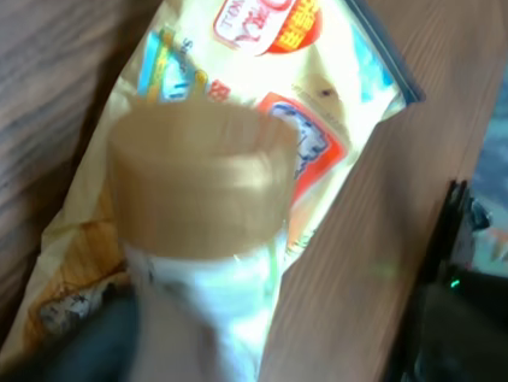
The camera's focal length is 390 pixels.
### To aim at the snack bag at (265, 40), where should the TCP go, across and up or down? Give it in inches.
0.1 to the left, 1.9 up

### tcp to the snack bag at (265, 40) along the approach axis, how far
Give it in inches. Digits only.
3.9

